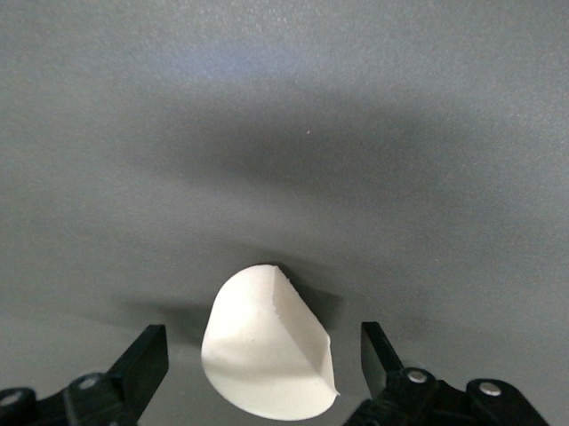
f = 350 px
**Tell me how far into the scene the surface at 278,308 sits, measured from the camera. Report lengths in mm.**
Around 136 mm.

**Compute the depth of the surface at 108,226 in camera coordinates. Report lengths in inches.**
Looks like 5.7 in.

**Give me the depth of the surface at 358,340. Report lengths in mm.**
It's about 166 mm away.

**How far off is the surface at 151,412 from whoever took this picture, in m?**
Somewhere near 0.191 m.

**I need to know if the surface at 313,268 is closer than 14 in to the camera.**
yes

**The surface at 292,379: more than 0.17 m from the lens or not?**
no

